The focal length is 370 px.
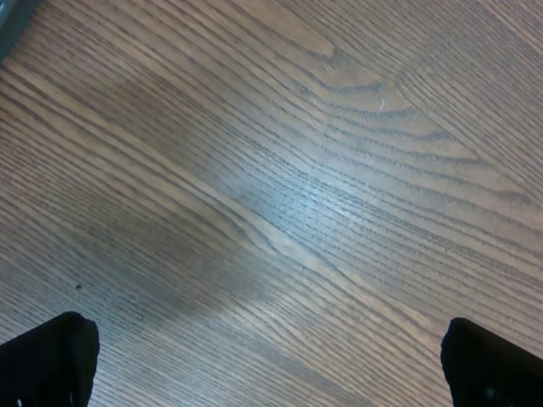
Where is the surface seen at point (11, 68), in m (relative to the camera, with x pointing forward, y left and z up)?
(0.210, 0.151, 0.079)

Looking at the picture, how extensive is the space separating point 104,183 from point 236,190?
81 millimetres

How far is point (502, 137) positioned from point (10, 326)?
13.98 inches

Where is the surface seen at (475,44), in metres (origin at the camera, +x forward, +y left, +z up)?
(0.263, -0.146, 0.113)

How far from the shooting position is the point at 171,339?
236mm

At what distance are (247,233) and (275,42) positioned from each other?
0.12 m

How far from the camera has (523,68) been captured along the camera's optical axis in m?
0.27

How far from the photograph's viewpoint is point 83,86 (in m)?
0.22

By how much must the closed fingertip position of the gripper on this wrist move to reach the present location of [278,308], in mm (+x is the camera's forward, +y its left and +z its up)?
(153, -7, -36)

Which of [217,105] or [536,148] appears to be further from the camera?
[536,148]

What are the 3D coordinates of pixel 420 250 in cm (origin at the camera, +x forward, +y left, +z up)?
(26.4, -10.6, -3.4)

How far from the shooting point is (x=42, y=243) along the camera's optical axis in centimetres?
21.9

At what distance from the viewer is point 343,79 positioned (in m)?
0.25

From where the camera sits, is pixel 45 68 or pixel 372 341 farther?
pixel 372 341

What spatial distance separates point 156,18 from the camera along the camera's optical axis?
0.22m

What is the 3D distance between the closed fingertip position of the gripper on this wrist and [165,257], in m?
0.15

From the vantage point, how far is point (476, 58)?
0.864ft

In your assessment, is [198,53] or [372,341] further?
[372,341]

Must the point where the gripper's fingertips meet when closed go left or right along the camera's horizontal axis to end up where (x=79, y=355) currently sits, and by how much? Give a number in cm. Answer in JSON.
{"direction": "left", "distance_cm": 4.6}

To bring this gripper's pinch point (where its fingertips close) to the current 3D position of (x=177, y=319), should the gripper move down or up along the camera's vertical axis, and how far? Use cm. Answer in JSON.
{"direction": "down", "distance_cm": 4.1}

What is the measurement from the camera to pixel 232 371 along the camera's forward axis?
24.5 cm

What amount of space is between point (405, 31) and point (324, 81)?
0.07 metres

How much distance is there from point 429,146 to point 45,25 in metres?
0.26

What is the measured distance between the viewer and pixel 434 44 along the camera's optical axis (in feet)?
0.84

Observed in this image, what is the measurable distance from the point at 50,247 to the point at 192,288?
0.295 ft
